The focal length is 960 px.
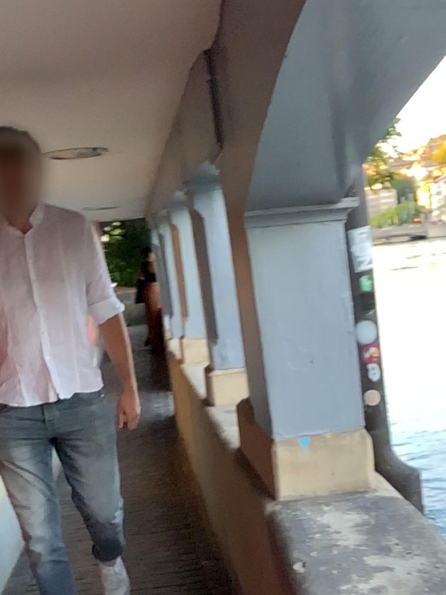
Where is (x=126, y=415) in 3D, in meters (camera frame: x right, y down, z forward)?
(-0.37, 0.44, 3.60)

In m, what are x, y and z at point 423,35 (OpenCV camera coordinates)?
(0.31, -0.40, 1.52)

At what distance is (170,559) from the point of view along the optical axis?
4.52 metres

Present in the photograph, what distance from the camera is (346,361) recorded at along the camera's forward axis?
293cm

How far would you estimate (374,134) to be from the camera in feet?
6.88

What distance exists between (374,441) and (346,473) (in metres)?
0.21

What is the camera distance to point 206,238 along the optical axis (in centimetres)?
456

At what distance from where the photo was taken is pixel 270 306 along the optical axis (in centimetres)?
292

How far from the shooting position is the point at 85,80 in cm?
335

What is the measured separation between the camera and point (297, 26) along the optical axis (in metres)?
1.48

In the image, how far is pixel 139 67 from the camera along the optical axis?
3.20 m

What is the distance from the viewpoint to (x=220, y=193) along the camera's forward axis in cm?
273

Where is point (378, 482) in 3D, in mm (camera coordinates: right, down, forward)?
(478, 567, 2909)
